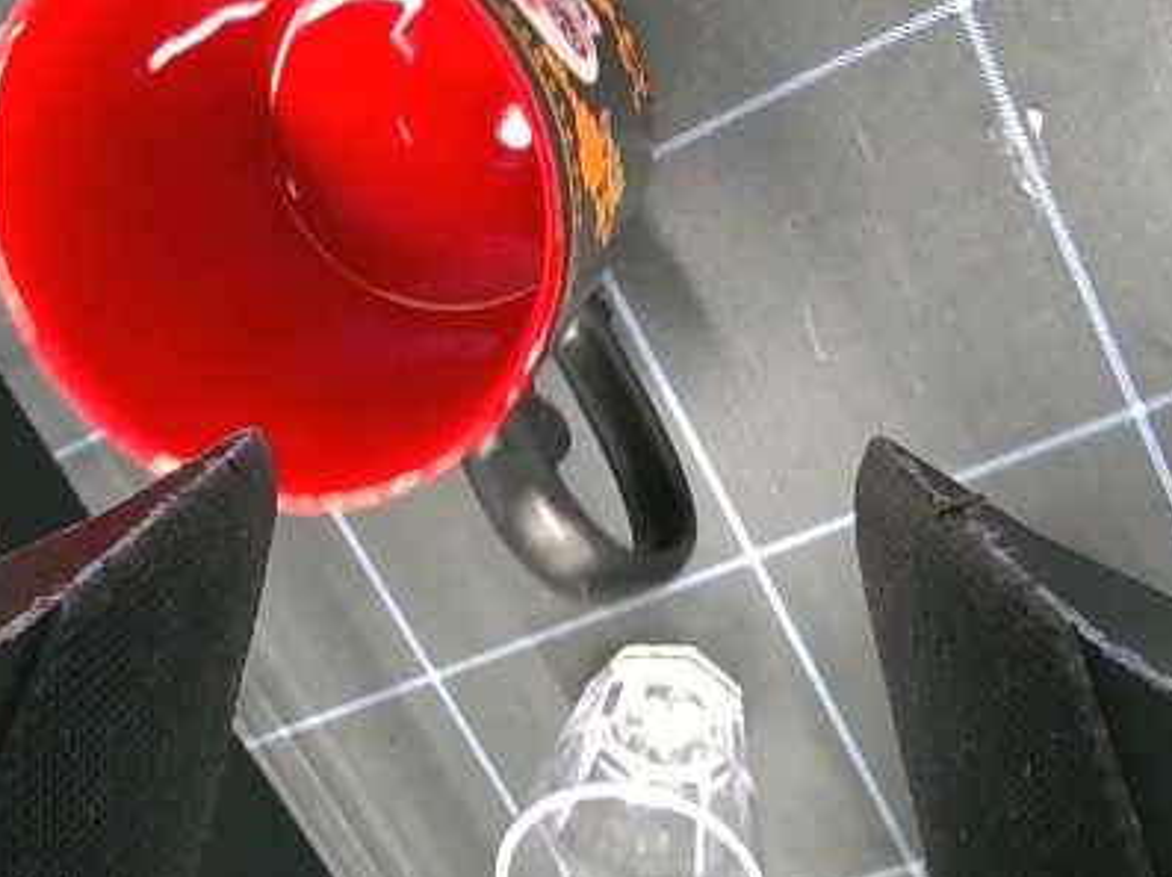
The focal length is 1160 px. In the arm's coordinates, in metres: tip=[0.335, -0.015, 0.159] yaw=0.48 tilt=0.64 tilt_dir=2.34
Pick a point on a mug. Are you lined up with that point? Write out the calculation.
Mug: at (299, 181)
Going straight down, the gripper lands at: (693, 245)
Gap right in the picture ≈ -0.098 m
Gap up in the picture ≈ 0.014 m
Picture right, in the arm's axes = (cos(yaw), sin(yaw)) = (cos(0.48), sin(0.48)) = (0.887, 0.462)
Picture up, in the arm's axes = (-sin(yaw), cos(yaw)) = (-0.462, 0.887)
Move = gap right · picture right + gap up · picture up = -0.098 · (0.887, 0.462) + 0.014 · (-0.462, 0.887) = (-0.093, -0.033) m
New position = tip + move = (0.335, -0.015) + (-0.093, -0.033) = (0.242, -0.048) m
Distance to move = √((-0.093)² + (-0.033)²) = 0.099 m
Lined up (within 0.02 m)? 0.099 ≥ 0.02, so no
